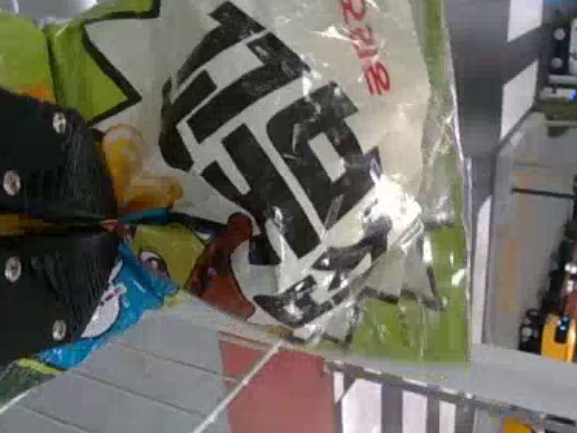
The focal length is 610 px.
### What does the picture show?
A shiny green and white package with bold black lettering and cartoon figures is close to the camera, with black gripper fingers at the left edge and a blurry room behind.

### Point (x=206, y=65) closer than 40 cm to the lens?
Yes.

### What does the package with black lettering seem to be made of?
Shiny, thin plastic

